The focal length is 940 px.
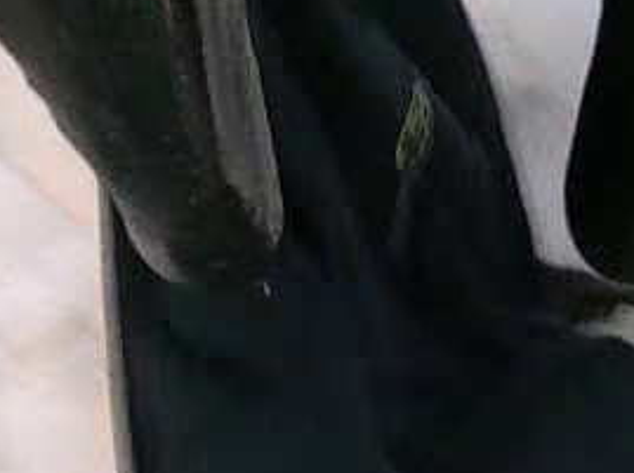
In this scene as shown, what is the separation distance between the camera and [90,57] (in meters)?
0.063

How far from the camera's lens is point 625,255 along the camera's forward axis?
0.091m

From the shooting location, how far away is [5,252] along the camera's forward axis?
876 mm

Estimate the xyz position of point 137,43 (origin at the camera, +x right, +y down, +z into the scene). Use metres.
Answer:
(-0.011, -0.012, 0.062)

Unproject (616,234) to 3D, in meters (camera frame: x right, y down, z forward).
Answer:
(0.029, 0.000, 0.090)

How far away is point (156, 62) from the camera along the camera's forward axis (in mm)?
63

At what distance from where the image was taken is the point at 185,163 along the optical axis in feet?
0.236

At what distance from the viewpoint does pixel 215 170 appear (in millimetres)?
74

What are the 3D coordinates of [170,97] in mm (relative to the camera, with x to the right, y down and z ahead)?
(-10, -9, 66)

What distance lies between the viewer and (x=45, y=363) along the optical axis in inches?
35.00

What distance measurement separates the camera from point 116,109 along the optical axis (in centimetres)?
6.6

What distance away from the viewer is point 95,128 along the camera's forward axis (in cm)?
6.8
